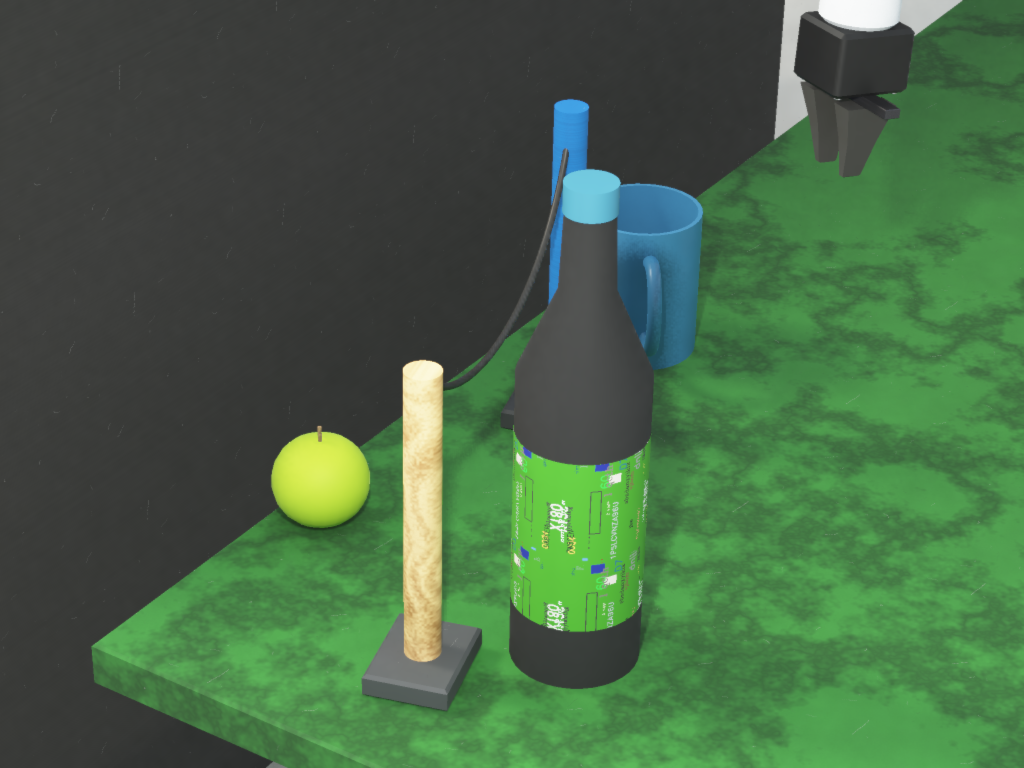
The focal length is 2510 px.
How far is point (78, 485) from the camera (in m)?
1.961
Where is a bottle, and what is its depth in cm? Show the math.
Pixel: (581, 462)
Endpoints: (514, 426), (650, 431)
Apparent span = √((650 − 514)² + (431 − 426)²) = 136 px
True span ≈ 7.4 cm
Distance from the camera = focal length × true span / apparent span = 2510 × 7.4 / 136 = 136.6 cm
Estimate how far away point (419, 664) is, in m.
1.422
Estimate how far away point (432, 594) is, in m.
1.403
